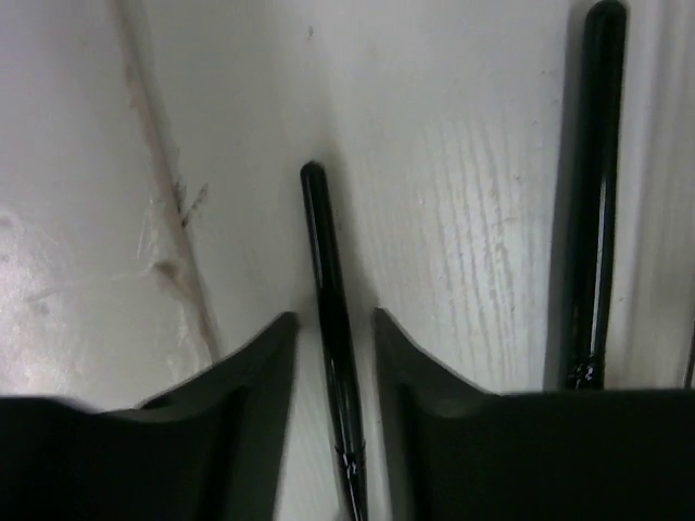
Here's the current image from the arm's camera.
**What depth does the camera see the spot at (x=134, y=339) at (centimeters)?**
15.0 centimeters

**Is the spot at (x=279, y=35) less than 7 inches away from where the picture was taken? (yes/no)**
Yes

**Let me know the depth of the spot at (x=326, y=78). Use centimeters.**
12.6 centimeters

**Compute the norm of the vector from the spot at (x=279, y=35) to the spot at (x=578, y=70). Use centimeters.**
8.8 centimeters

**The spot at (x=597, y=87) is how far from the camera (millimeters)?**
120 millimeters

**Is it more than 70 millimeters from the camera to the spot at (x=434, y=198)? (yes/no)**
Yes

